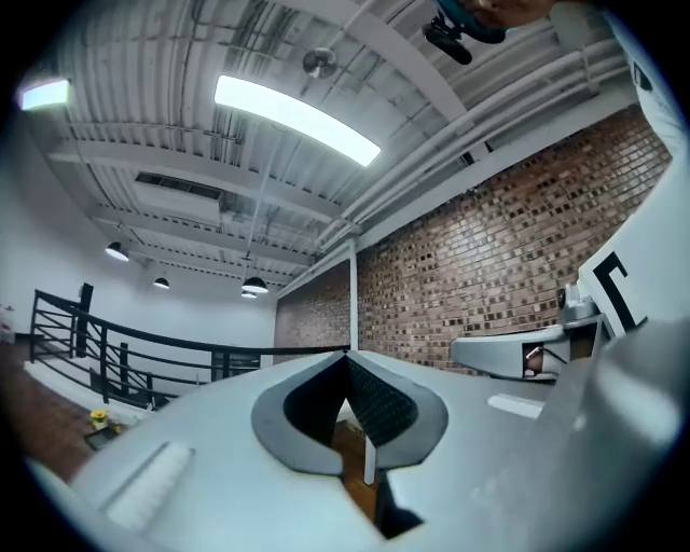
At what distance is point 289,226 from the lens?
2.79 meters

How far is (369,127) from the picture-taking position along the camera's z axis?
132.1 cm

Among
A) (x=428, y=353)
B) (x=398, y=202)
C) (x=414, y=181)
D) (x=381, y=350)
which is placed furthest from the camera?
(x=398, y=202)

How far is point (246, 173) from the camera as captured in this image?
5.433 feet

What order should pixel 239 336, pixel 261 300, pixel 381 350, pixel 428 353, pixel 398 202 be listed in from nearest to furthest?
pixel 428 353 < pixel 381 350 < pixel 398 202 < pixel 239 336 < pixel 261 300

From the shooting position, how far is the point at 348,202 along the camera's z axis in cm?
238.4

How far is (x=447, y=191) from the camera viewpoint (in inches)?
58.51

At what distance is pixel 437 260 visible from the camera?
1.50 meters

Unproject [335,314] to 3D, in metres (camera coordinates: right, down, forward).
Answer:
(-0.189, 0.723, 2.851)

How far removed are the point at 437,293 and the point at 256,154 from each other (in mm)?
2509

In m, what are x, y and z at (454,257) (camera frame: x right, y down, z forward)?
(1.007, -0.157, 1.355)

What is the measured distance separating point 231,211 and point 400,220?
2509 mm

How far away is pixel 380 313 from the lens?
199.7 cm

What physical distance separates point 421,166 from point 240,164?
6.842ft

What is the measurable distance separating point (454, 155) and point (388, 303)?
174.5 cm

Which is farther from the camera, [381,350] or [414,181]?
[381,350]

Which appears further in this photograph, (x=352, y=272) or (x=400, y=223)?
(x=352, y=272)

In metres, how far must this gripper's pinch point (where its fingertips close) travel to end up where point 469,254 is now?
1.57

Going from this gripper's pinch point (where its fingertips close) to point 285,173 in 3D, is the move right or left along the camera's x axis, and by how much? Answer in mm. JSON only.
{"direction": "left", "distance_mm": 799}

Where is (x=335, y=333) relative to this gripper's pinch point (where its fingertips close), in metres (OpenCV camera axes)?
(-0.192, 0.985, 2.608)

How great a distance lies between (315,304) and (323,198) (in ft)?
7.55

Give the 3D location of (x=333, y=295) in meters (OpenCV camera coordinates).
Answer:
(-0.241, 0.417, 3.042)

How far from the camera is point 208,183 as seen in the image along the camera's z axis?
1.45 meters

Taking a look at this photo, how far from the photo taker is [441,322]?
133.6cm

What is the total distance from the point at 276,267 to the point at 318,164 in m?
3.88

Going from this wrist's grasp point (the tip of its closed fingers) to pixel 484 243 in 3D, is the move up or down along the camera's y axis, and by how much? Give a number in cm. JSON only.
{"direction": "up", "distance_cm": 31.6}

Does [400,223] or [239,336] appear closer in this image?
[400,223]
